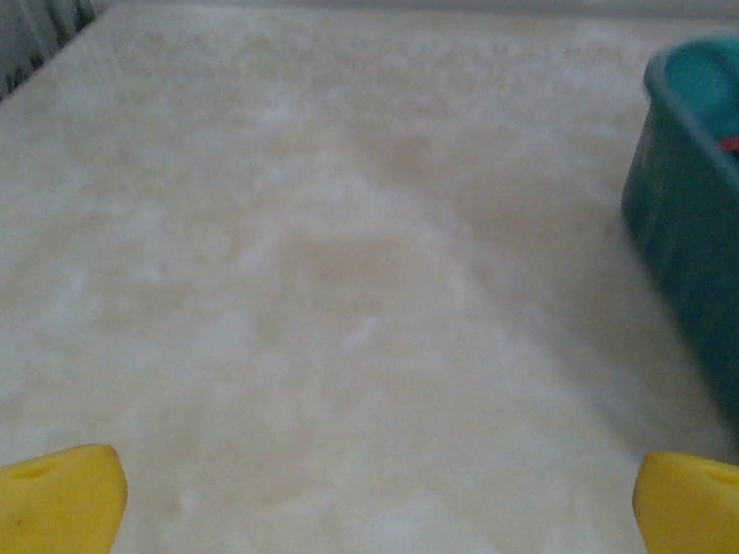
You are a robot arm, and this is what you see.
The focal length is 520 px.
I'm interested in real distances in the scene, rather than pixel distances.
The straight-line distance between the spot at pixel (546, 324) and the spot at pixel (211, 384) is 120 mm.
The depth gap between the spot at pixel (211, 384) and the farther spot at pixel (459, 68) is 155 mm.
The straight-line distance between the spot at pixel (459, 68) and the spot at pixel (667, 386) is 235 mm.
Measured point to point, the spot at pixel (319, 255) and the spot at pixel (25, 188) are 153 mm apart.
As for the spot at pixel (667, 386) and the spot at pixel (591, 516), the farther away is the spot at pixel (667, 386).
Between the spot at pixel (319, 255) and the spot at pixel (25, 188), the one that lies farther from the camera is the spot at pixel (25, 188).
